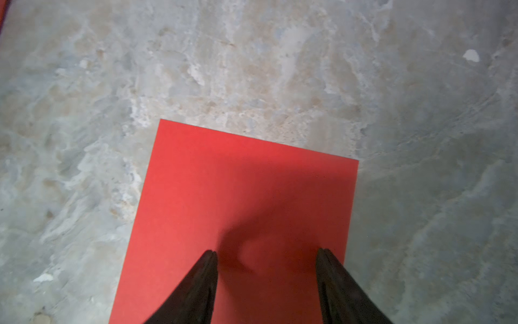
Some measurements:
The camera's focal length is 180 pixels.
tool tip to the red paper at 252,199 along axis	2.1 centimetres.
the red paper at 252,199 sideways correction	Left by 0.7 centimetres.
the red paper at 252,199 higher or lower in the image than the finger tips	Higher.
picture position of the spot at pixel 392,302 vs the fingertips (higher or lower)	Lower.
